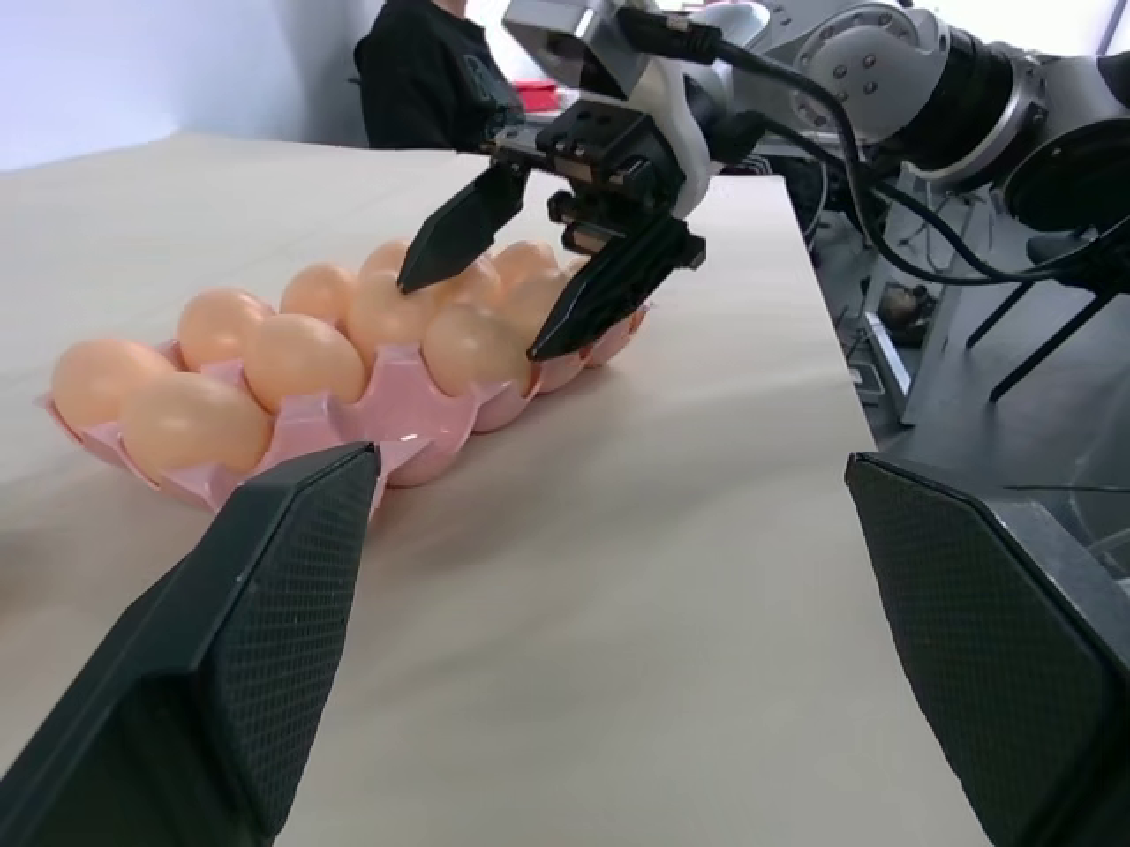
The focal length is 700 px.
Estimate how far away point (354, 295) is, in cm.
27.6
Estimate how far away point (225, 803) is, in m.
0.063
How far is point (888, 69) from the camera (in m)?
0.280
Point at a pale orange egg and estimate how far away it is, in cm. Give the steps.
Pixel: (99, 371)
Endpoints: (59, 412), (140, 344)
Span in pixels = sqrt((140 - 59)**2 + (412 - 344)**2) = 106 px
True span ~ 3.3 cm
Depth = focal length * true span / span in pixels = 700 * 3.3 / 106 = 21.8 cm
